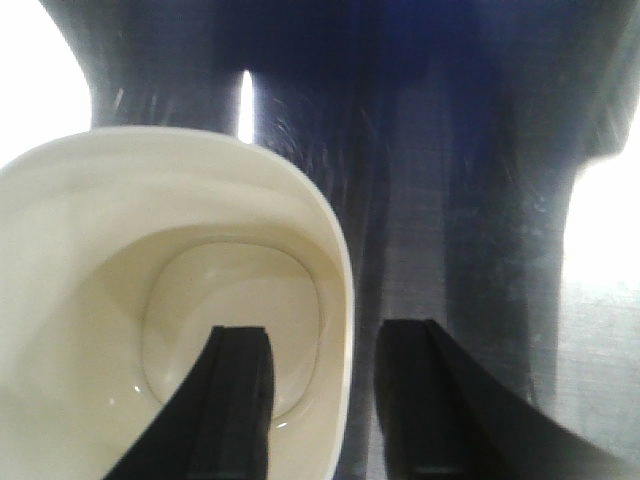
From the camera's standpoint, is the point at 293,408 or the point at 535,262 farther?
the point at 535,262

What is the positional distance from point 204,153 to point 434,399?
0.08m

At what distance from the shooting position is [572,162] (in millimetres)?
261

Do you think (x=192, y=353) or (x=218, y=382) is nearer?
(x=218, y=382)

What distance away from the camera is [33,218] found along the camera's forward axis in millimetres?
132

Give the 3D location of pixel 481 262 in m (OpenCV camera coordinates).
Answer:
(0.079, 0.019, 0.243)

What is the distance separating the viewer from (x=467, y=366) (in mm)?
87

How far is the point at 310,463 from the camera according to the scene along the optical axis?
0.17 m

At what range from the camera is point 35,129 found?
0.25 metres

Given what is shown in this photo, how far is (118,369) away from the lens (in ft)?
0.74

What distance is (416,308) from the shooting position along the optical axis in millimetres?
234

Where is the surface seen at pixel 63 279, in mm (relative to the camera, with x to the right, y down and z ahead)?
(-92, 20, 179)

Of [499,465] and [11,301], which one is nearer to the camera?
[499,465]

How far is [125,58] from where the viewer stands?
253 millimetres

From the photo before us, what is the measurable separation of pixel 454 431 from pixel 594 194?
22.3 cm

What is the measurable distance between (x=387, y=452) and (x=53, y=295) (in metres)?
0.14

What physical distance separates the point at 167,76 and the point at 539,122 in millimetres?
196

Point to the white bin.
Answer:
[120,251]
